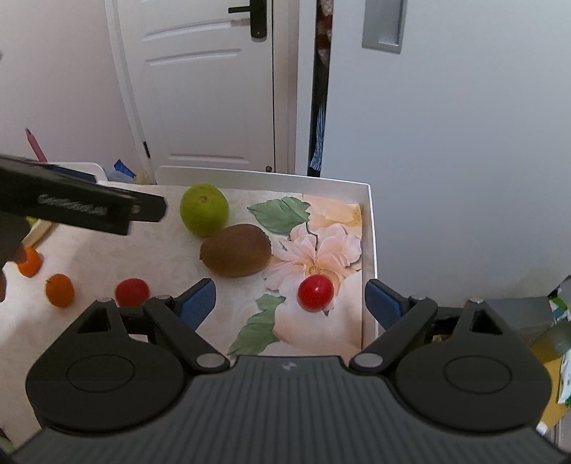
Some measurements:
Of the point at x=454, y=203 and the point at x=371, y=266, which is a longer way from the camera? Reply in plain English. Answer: Between the point at x=454, y=203 and the point at x=371, y=266, the one lying at greater depth is the point at x=454, y=203.
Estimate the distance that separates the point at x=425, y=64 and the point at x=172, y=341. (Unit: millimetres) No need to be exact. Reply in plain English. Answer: The straight-line distance between the point at x=425, y=64 and the point at x=172, y=341 is 339 mm.
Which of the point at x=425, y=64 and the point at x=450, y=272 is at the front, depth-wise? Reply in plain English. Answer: For the point at x=425, y=64 versus the point at x=450, y=272, closer to the camera is the point at x=425, y=64.
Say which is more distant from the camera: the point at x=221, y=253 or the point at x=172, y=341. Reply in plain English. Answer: Between the point at x=221, y=253 and the point at x=172, y=341, the more distant from the lens is the point at x=221, y=253.
